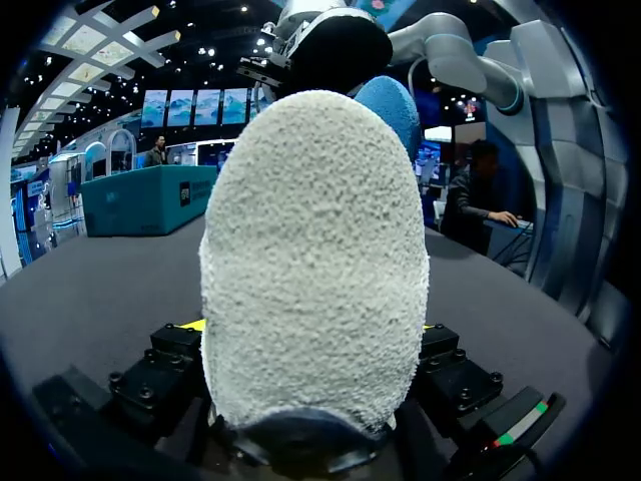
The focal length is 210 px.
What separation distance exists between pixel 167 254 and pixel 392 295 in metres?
0.334

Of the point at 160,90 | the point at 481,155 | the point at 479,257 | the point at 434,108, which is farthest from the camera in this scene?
the point at 160,90

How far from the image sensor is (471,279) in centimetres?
22.8

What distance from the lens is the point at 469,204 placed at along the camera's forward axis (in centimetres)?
108.7

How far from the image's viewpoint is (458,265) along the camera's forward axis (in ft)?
0.902

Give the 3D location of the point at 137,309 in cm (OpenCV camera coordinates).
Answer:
(-16.8, 6.6, 14.3)

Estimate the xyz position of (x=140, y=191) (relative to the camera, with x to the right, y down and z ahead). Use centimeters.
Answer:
(-34.5, -9.6, 31.1)

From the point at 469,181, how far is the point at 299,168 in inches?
62.75

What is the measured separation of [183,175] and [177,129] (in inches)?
208.18

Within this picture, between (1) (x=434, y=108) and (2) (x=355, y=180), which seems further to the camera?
(1) (x=434, y=108)

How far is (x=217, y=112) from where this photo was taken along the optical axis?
4.034 m

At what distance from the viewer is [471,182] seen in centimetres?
113.8

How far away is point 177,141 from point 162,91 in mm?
1590

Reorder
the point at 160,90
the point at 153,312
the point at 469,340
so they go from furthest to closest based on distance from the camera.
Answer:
the point at 160,90
the point at 153,312
the point at 469,340

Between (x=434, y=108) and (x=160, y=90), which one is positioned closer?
(x=434, y=108)

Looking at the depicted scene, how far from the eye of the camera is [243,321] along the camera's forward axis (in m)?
0.046

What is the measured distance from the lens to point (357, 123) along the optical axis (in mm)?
49

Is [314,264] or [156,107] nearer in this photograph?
[314,264]

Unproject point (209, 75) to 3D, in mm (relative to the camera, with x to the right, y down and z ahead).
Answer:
(-2551, -4037, 3564)

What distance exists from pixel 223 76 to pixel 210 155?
211.1 centimetres

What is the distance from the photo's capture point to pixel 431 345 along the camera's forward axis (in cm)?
6.2

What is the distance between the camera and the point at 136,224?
0.330 metres

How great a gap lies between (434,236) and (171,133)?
5.751m
